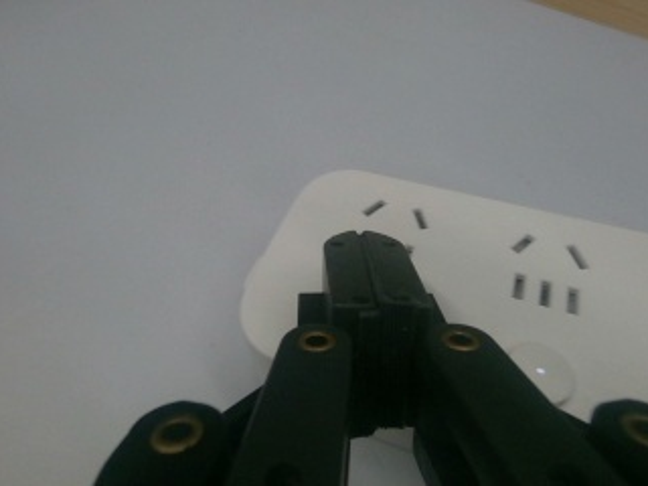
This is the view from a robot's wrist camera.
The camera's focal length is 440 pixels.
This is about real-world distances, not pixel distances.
distance point (478, 146) to point (489, 116):
0.023 m.
Distance (point (638, 458), point (442, 272)):
0.068 m.
camera range to point (377, 389):
0.076 m.
